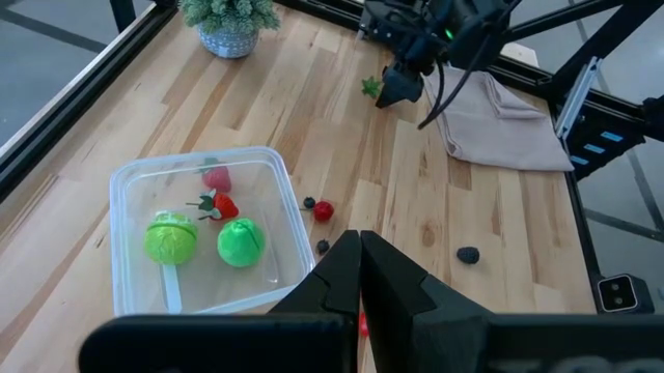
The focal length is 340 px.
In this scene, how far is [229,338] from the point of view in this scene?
3.4 centimetres

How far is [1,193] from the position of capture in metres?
0.34

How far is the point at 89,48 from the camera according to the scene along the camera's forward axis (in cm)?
152.1

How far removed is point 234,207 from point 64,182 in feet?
0.62

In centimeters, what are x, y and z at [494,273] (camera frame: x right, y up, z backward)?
(22.0, -11.4, -46.1)

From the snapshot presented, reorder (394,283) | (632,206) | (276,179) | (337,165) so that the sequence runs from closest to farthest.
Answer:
(394,283)
(276,179)
(337,165)
(632,206)

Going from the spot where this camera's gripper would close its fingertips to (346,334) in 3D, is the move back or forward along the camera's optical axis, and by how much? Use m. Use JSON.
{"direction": "back", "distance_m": 0.074}

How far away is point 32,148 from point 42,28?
5.438 feet

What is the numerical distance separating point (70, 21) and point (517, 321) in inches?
84.95

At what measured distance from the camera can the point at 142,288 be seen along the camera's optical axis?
338 mm

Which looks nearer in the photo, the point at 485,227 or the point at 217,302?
the point at 217,302

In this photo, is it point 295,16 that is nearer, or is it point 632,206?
point 295,16

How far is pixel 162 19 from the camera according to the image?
535 mm

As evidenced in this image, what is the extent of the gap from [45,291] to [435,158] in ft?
1.70

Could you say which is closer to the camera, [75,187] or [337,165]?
[75,187]

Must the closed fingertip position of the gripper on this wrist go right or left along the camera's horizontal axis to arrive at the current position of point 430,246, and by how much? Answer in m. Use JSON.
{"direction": "right", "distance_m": 0.119}

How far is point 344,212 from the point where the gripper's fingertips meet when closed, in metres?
0.34

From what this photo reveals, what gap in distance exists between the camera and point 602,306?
46.2cm

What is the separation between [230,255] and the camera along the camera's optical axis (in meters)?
0.35

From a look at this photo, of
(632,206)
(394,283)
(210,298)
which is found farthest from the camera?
(632,206)

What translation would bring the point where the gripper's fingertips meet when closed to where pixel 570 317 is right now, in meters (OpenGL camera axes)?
(0.015, 0.006, 0.074)

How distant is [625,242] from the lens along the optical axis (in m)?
1.71

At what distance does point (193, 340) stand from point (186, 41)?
0.61 meters

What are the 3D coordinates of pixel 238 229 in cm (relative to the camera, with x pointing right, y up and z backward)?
(-10.2, -4.1, -35.6)

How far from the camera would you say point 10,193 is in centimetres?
35.4

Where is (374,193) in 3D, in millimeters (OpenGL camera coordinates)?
(56, -4, -479)

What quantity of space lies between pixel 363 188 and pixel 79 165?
35.2 centimetres
